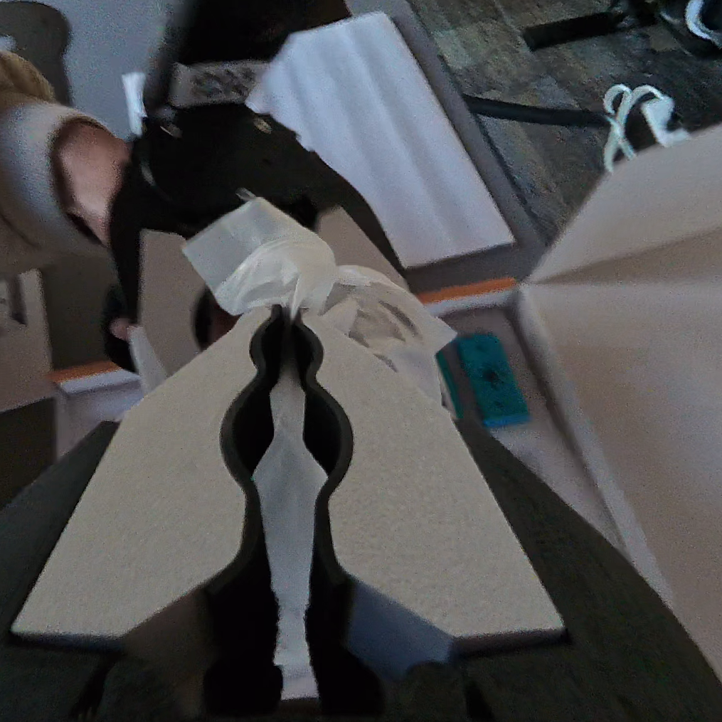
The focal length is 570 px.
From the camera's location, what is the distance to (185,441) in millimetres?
88

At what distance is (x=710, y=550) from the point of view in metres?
0.289

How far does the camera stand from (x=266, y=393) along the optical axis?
106 mm

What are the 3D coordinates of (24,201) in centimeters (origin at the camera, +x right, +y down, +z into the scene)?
(-17.7, -8.2, 28.0)

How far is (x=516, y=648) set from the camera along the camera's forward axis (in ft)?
0.214

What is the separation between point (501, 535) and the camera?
7.8cm

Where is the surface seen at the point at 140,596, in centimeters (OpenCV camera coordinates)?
(-2.7, 2.8, 6.5)

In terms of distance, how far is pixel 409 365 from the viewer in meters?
0.160

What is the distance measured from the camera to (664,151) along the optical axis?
288mm

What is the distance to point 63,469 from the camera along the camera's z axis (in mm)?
81

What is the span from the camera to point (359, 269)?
0.525 feet
